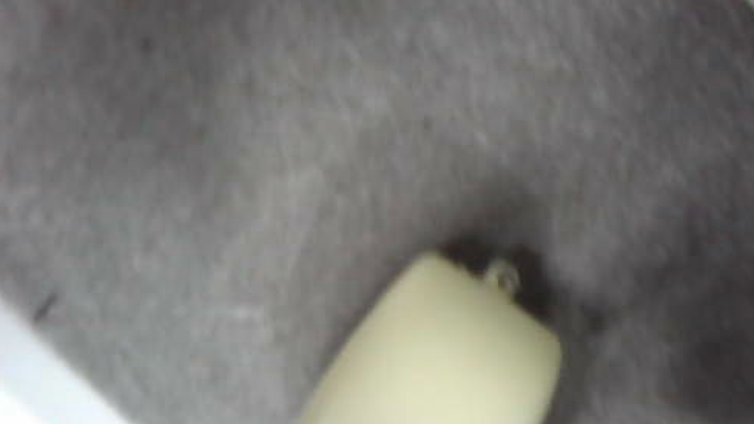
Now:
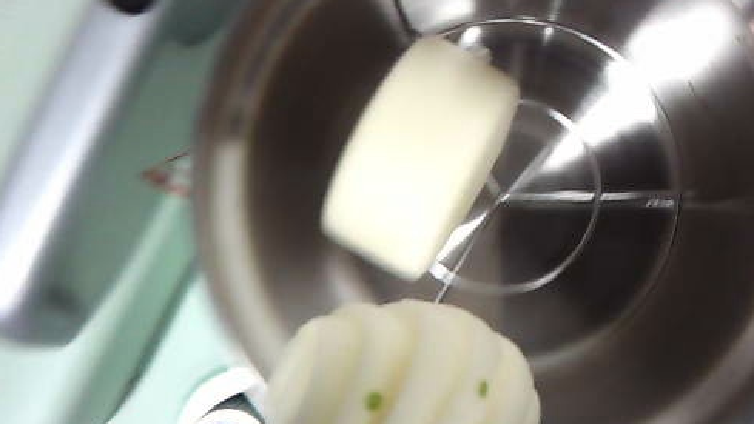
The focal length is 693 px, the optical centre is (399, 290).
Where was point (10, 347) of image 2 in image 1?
out of view
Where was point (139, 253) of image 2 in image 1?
out of view
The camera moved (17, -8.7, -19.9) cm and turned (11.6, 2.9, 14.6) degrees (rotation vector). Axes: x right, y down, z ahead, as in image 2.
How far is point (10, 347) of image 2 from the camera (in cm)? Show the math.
Match in image 1: out of view, so can't triangulate
Estimated depth ≈ 23.7 cm
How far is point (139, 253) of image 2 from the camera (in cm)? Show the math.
Match in image 1: out of view, so can't triangulate
Estimated depth ≈ 23.5 cm
